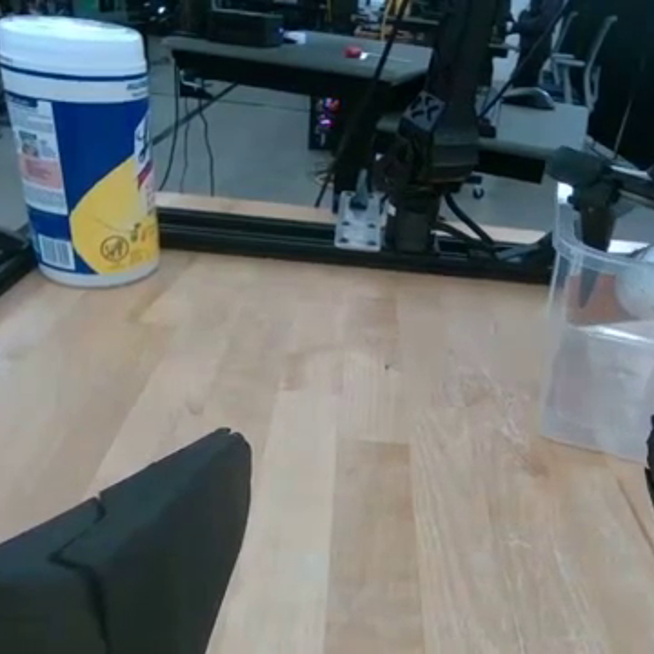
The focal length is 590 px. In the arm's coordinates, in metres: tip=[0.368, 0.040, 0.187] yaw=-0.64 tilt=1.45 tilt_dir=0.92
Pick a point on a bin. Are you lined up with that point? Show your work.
Bin: at (602, 380)
Where the gripper would land if it went straight down: below the picture
Gap right in the picture ≈ 0.145 m
Gap up in the picture ≈ 0.247 m
Picture right, in the arm's axes = (cos(yaw), sin(yaw)) = (cos(-0.64), sin(-0.64)) = (0.802, -0.597)
Picture up, in the arm's axes = (-sin(yaw), cos(yaw)) = (0.597, 0.802)
Move = gap right × picture right + gap up × picture up = 0.145 × (0.802, -0.597) + 0.247 × (0.597, 0.802) = (0.264, 0.112) m
Target = tip + move = (0.368, 0.040) + (0.264, 0.112) = (0.632, 0.152) m
Length of the move = √(0.264² + 0.112²) = 0.287 m
Lined up (within 0.02 m)? 0.287 ≥ 0.02, so no
